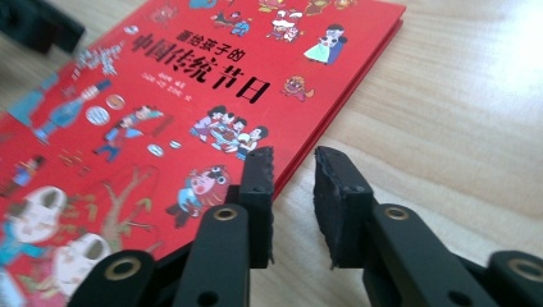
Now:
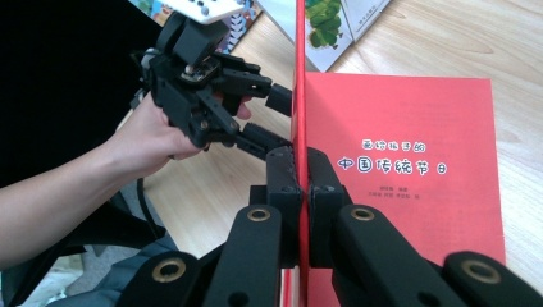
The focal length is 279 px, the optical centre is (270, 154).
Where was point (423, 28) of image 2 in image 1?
out of view
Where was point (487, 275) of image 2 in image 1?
on the gripper
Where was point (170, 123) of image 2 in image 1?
out of view
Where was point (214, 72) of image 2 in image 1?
out of view
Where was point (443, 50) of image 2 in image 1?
out of view
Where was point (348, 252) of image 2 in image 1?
on the gripper
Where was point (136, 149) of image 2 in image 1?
out of view
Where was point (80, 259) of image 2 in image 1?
out of view
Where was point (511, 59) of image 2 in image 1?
out of view
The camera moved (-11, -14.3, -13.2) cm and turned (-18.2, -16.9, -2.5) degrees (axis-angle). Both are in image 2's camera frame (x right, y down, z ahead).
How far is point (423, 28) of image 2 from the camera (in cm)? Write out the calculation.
In image 1: out of view, so can't triangulate
Depth by eye ≈ 31.1 cm
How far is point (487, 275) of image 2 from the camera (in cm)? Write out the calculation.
In image 1: it moves with the camera, so can't triangulate
Depth by eye ≈ 5.3 cm
